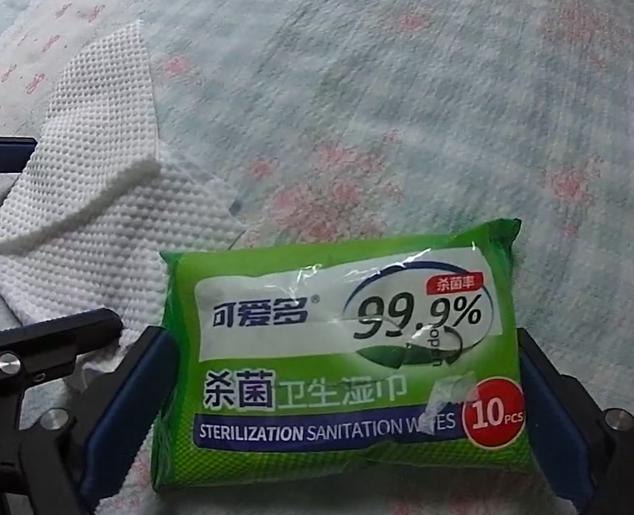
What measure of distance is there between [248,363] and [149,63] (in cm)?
15.2

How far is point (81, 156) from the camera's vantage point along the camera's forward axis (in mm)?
153

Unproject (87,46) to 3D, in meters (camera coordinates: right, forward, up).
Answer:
(-0.136, 0.188, 0.119)

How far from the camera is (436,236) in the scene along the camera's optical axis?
9.9 cm

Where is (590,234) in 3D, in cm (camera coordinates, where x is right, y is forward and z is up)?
(9.1, 11.4, 0.6)

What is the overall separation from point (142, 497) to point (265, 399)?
63mm

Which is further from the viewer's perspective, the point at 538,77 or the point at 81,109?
the point at 81,109

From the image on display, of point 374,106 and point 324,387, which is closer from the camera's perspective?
point 324,387

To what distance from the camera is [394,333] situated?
8.9 cm

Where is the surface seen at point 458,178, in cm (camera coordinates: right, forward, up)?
(4.7, 12.7, 2.6)

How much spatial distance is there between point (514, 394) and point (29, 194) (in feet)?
0.654

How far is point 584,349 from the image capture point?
10.3cm

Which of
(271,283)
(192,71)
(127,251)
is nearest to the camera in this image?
(271,283)

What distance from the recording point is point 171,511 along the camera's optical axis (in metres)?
0.102

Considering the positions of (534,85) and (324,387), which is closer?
(324,387)

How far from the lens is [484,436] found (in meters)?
0.080

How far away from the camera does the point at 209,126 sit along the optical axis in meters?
0.148

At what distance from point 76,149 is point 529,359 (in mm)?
186

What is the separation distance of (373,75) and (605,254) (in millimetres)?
108

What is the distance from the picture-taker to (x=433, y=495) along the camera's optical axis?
0.319 ft

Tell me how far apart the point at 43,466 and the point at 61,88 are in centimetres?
19.3

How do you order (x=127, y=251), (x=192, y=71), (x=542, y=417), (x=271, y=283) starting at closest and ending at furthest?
(x=542, y=417) → (x=271, y=283) → (x=127, y=251) → (x=192, y=71)

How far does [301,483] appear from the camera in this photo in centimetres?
10.3
